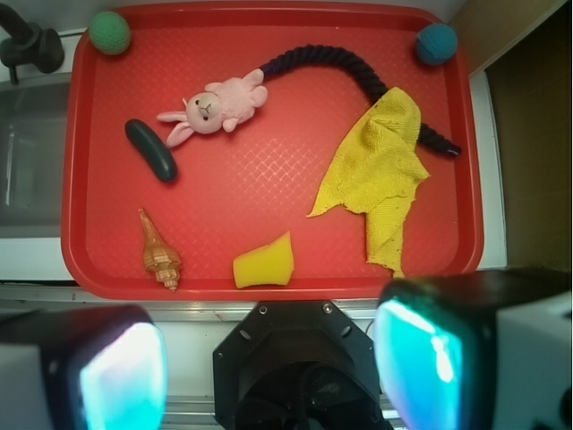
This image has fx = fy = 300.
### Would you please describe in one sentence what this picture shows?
A red tray beside a sink holds a pink plush bunny, a dark rope, a yellow cloth, a spiral shell, a dark green pickle-shaped object, a yellow sponge-like piece and two small textured balls, with parts of a robot gripper visible at the bottom.

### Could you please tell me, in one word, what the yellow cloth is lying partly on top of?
Rope

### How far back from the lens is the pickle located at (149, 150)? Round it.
10 inches

